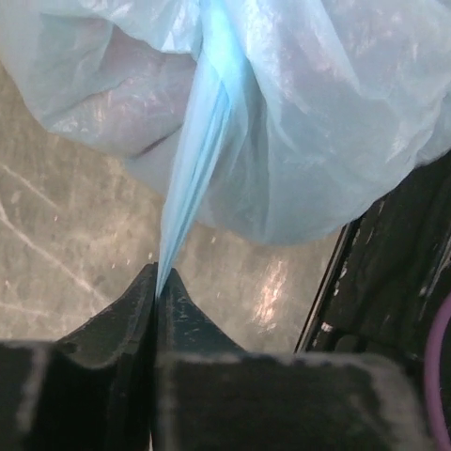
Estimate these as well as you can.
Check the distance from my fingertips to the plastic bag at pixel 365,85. 95 millimetres
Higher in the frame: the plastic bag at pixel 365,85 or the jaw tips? the plastic bag at pixel 365,85
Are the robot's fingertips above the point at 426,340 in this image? yes
